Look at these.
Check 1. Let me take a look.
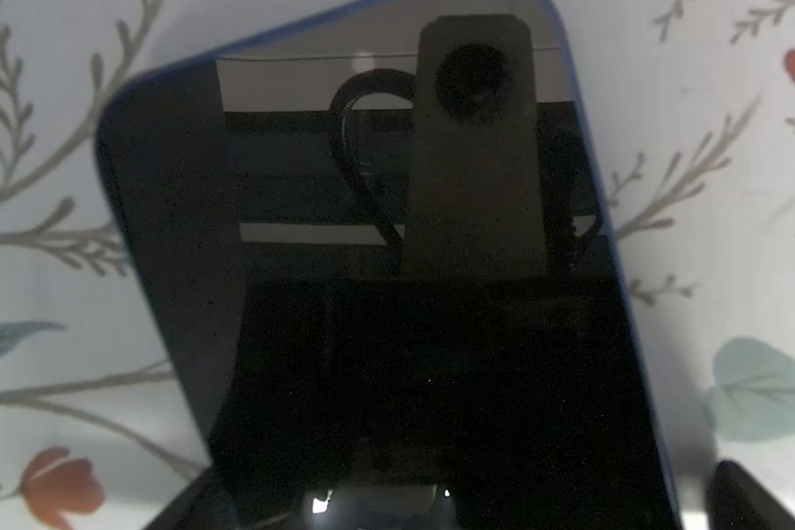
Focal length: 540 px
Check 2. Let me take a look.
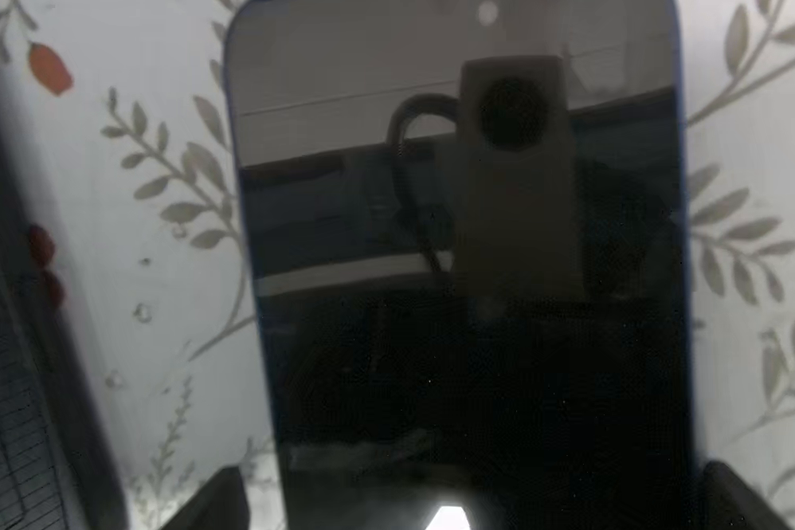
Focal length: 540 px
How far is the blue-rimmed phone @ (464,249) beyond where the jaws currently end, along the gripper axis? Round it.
~0.01 m.
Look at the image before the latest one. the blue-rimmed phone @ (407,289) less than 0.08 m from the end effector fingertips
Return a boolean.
True
